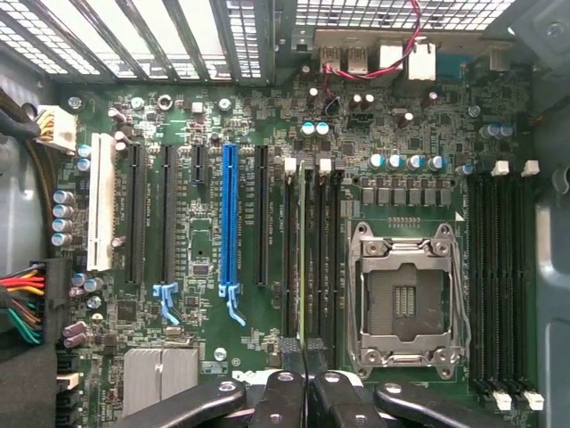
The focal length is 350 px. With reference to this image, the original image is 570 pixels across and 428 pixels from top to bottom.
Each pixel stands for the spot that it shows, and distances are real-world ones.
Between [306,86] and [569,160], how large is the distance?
171 mm

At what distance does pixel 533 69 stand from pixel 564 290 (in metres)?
0.150

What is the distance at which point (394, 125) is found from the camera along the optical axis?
23.9 centimetres

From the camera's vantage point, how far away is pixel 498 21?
7.70 inches

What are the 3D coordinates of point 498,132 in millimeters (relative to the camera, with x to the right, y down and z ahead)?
(143, -57, 232)

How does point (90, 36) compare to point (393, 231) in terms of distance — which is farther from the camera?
point (393, 231)

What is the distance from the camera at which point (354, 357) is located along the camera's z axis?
0.228 metres

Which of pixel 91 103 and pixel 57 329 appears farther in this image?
pixel 91 103

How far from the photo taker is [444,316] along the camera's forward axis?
0.231 metres

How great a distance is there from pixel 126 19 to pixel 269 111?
0.099m

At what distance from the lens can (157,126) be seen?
9.23 inches

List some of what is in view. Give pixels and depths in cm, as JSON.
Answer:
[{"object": "ram", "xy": [303, 259], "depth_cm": 22.9}, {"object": "motherboard", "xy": [195, 259], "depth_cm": 23.1}, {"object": "empty CPU socket", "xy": [406, 303], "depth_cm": 23.1}]

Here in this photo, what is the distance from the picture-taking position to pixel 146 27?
172mm

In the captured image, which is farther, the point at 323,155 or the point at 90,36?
the point at 323,155

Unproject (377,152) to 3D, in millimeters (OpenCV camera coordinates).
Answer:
(63, -45, 237)

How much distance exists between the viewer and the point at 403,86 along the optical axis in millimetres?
224

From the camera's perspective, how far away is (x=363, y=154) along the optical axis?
237 mm

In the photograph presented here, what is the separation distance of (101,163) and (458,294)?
24.6 centimetres
